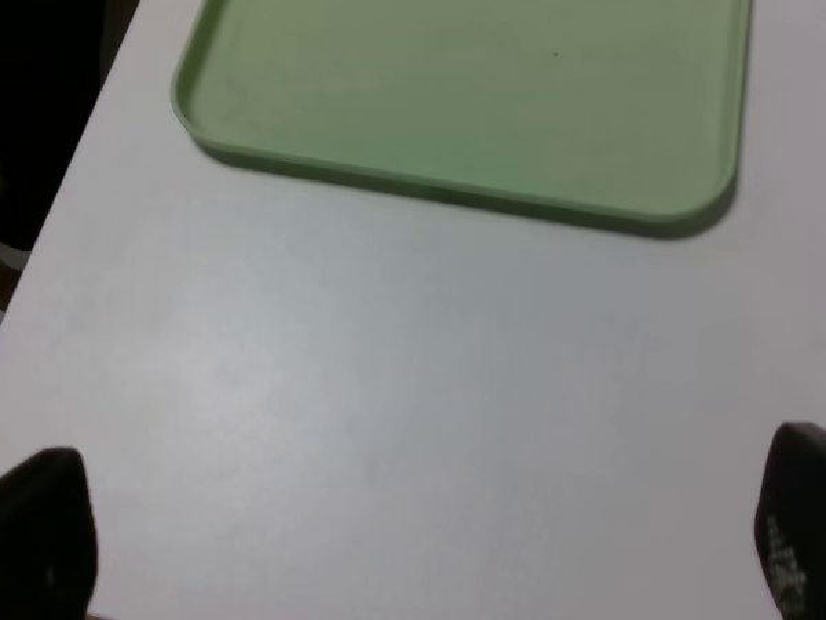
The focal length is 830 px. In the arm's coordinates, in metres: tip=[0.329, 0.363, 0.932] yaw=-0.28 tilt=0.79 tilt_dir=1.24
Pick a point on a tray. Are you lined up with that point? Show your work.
Tray: at (548, 88)
Spot straight below the gripper: (376, 581)
Offset right in the picture ≈ 0.082 m
Offset up in the picture ≈ 0.221 m
Picture right, in the arm's axes = (cos(yaw), sin(yaw)) = (cos(-0.28), sin(-0.28)) = (0.961, -0.276)
Picture up, in the arm's axes = (-sin(yaw), cos(yaw)) = (0.276, 0.961)
Move = offset right * picture right + offset up * picture up = 0.082 * (0.961, -0.276) + 0.221 * (0.276, 0.961) = (0.140, 0.190) m
New position = tip + move = (0.329, 0.363) + (0.140, 0.190) = (0.469, 0.553) m
Distance to move = sqrt(0.140^2 + 0.190^2) = 0.236 m
Lined up (within 0.02 m)? 0.236 >= 0.02, so no
